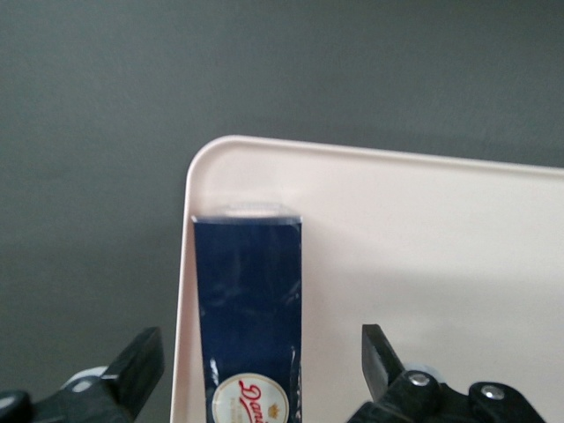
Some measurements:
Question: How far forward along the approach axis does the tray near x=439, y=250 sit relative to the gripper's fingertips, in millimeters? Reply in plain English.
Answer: In the pointing direction, the distance still to close between the jaws and the tray near x=439, y=250 is 98 millimeters.

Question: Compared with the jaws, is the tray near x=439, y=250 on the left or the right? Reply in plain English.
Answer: To reach the tray near x=439, y=250, the hand has to go right.

